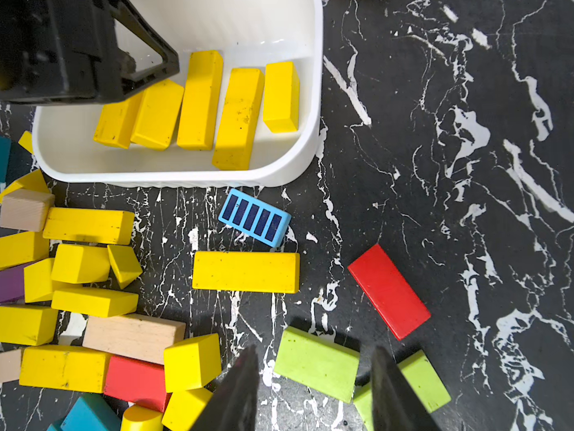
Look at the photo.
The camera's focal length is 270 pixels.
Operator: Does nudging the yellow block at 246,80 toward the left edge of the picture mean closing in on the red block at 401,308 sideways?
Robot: no
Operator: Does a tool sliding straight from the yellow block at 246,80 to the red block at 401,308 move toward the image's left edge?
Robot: no
